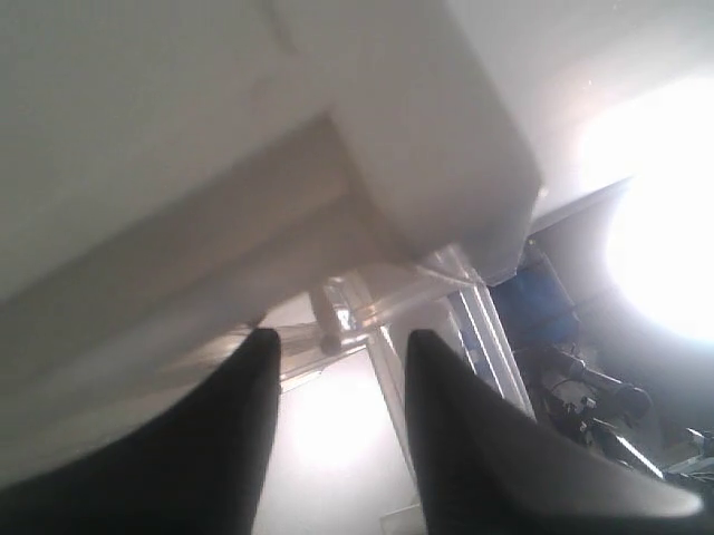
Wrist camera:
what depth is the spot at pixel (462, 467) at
8.2 centimeters

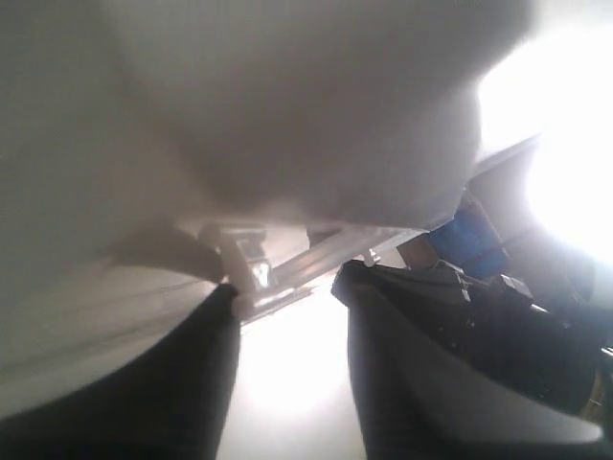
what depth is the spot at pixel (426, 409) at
6.3 centimeters

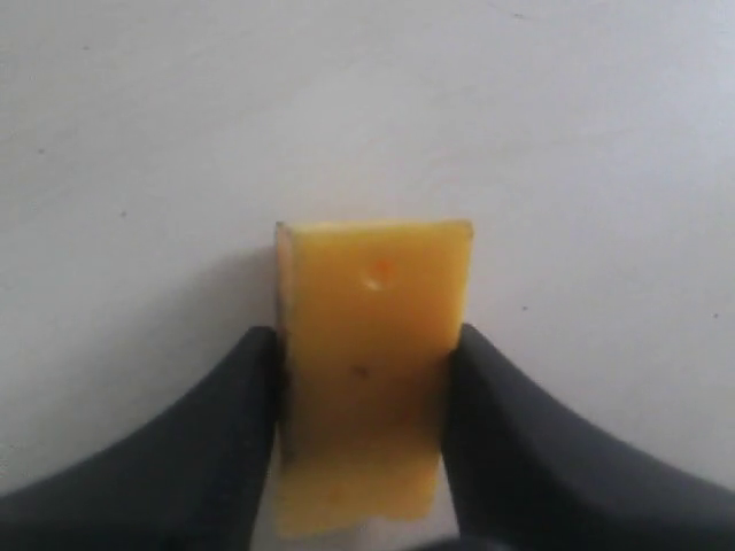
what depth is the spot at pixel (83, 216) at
13.3 centimeters

